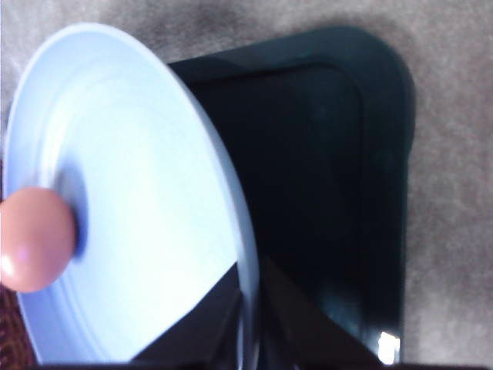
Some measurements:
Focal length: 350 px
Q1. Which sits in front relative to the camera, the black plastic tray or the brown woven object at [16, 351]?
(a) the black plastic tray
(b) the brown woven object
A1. (a)

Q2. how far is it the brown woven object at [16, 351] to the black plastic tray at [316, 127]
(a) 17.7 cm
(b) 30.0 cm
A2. (b)

